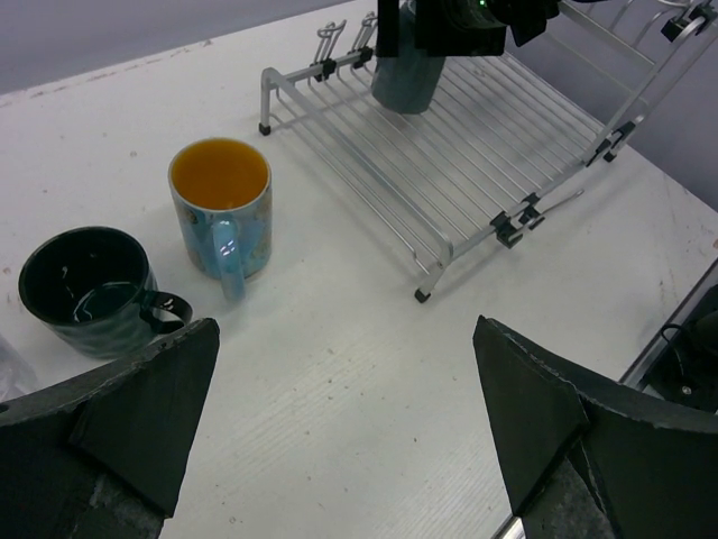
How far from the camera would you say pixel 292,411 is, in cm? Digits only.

38.9

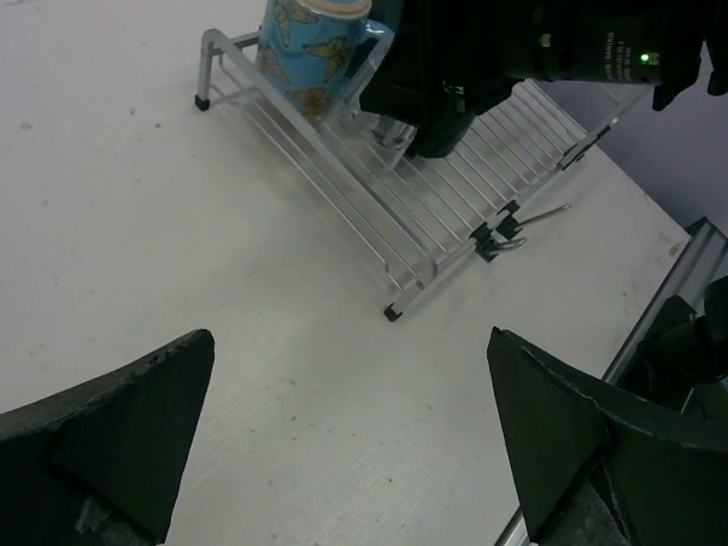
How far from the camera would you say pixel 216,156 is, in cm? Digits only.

47.3

